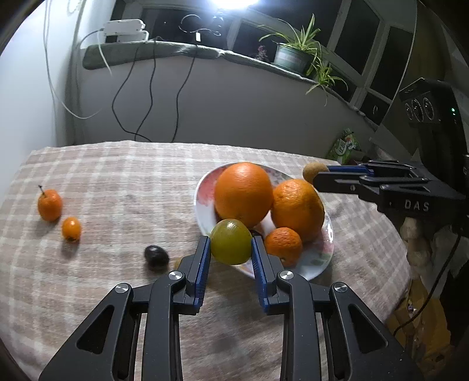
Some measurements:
To bring the green fruit located at (x=231, y=241) toward the dark fruit located at (x=156, y=256), should the gripper drag it leftward in the image?
Yes

Turning the photo upside down by flipping it top to bottom, on which side would the dark fruit located at (x=156, y=256) appear, left or right?
Left

